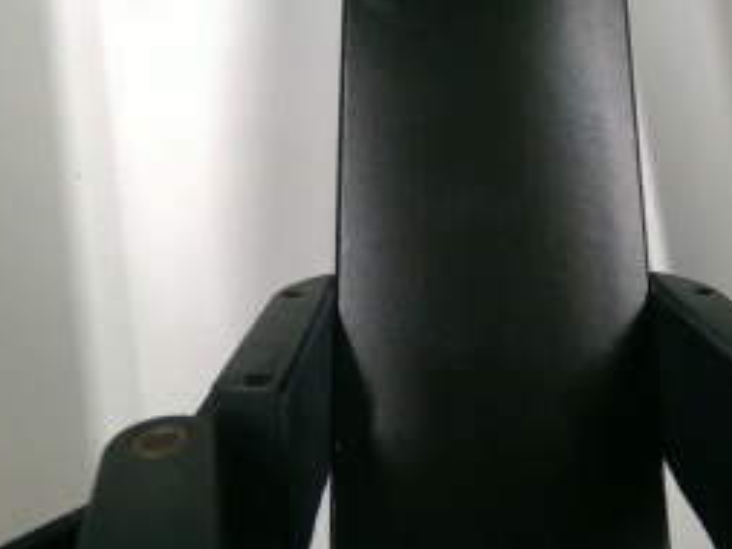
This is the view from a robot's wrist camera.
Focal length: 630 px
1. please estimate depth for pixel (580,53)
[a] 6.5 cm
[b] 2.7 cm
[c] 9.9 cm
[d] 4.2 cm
[c]
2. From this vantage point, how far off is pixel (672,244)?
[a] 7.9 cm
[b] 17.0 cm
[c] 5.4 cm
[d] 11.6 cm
[b]
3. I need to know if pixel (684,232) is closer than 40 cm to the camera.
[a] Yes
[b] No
[a]
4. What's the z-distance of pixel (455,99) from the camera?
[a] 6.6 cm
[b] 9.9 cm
[b]
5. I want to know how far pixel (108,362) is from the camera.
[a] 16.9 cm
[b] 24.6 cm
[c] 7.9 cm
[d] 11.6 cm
[a]
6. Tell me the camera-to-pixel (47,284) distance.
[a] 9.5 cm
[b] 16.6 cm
[b]
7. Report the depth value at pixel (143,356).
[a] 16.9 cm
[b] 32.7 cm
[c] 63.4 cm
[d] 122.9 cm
[a]
